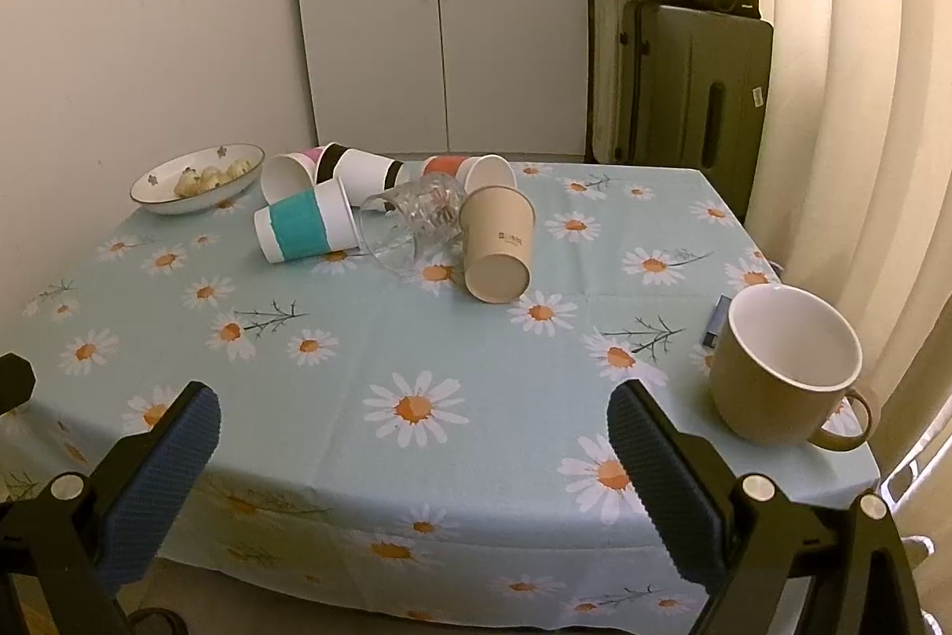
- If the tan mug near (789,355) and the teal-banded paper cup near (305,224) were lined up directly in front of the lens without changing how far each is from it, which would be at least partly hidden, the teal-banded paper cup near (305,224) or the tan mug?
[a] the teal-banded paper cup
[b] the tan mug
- [a] the teal-banded paper cup
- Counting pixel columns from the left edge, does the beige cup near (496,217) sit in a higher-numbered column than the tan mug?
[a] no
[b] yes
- [a] no
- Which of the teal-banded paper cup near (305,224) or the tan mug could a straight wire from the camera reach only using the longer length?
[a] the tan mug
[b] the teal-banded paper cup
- [b] the teal-banded paper cup
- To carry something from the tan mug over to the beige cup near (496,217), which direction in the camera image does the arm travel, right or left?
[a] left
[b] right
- [a] left
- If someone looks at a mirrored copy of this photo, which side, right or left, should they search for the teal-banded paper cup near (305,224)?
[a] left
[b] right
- [b] right
